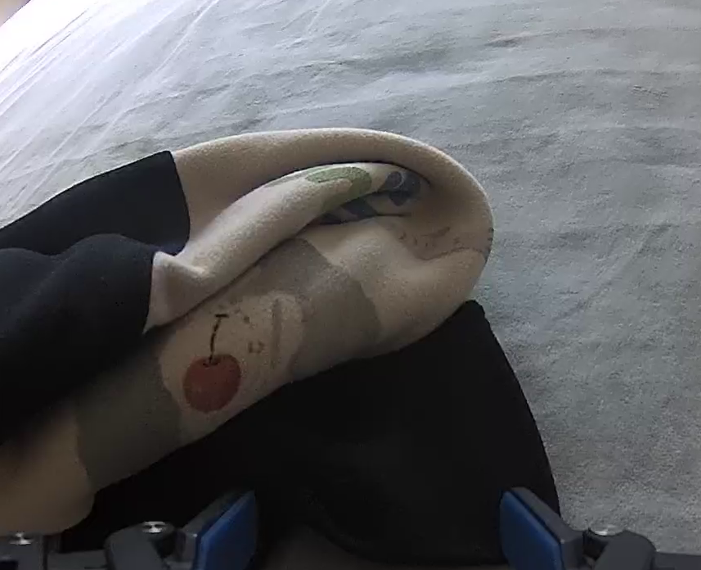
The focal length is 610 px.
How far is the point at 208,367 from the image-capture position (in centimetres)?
15.5

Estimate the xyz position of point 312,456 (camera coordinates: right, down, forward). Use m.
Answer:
(-0.011, 0.048, 0.166)

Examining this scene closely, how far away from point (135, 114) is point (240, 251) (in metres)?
0.355

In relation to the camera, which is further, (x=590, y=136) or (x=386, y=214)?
(x=590, y=136)

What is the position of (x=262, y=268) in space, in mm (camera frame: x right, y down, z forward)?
(-25, -5, 175)

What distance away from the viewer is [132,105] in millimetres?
486

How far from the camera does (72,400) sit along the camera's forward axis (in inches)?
5.72

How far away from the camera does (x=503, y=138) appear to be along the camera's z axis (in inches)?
11.00

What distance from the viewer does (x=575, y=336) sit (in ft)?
0.628

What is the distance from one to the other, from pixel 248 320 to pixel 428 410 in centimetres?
5.8

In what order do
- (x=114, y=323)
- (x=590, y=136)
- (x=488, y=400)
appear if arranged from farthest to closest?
(x=590, y=136) > (x=488, y=400) > (x=114, y=323)

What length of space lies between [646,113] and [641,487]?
19.0 centimetres

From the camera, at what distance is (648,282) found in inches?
7.74

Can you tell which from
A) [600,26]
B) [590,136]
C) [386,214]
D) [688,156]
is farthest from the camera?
[600,26]

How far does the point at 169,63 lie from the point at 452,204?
16.87 inches

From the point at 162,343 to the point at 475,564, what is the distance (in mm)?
101

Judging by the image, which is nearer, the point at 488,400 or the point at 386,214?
the point at 488,400

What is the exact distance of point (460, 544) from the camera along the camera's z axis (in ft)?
0.483

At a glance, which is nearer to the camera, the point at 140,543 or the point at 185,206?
the point at 140,543

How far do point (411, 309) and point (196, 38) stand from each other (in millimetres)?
480

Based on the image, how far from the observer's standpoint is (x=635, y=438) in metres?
0.159

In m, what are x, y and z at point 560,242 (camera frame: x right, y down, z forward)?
(0.080, -0.018, 0.223)

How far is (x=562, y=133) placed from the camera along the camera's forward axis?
10.59 inches
